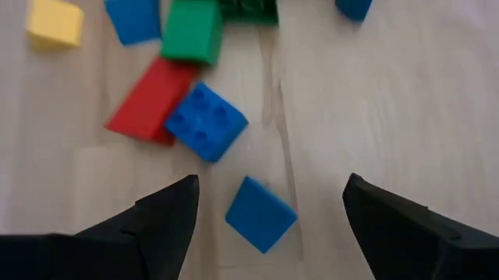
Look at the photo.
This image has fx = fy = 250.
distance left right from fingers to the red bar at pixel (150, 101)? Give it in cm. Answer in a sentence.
The side offset from the fingertips to the red bar at pixel (150, 101) works out to 7 centimetres left.
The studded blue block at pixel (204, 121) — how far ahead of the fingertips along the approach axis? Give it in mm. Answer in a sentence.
The fingertips would draw even with the studded blue block at pixel (204, 121) after a forward move of 38 millimetres.
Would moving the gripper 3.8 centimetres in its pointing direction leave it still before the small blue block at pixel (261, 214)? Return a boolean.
False
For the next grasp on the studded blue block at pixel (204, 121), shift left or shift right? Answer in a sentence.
With respect to the fingers, the studded blue block at pixel (204, 121) is located on the left.
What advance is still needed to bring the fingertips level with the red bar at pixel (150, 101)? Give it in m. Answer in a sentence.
The axial distance from the jaws to the red bar at pixel (150, 101) is 0.05 metres.
